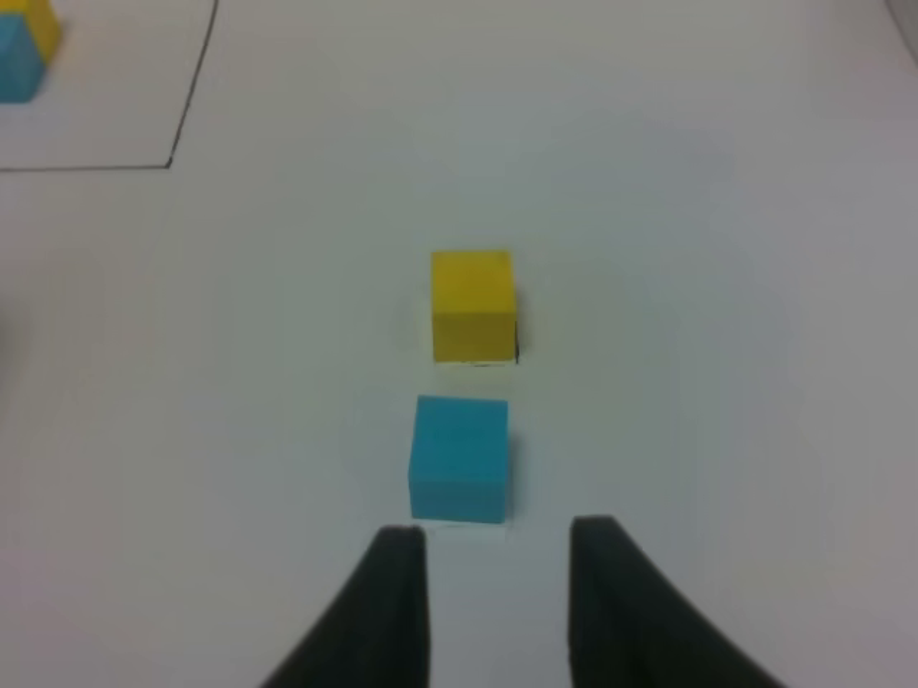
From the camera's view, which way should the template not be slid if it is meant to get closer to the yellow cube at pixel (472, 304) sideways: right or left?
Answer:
left
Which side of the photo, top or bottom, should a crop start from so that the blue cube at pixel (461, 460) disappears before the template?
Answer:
bottom
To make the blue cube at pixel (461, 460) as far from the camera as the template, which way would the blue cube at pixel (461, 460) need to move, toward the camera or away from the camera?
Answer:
away from the camera
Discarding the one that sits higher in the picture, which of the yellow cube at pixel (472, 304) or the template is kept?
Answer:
the yellow cube
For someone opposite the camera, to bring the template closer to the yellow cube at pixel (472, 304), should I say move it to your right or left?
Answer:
left
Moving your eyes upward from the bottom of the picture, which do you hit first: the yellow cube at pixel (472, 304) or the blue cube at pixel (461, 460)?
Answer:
the blue cube
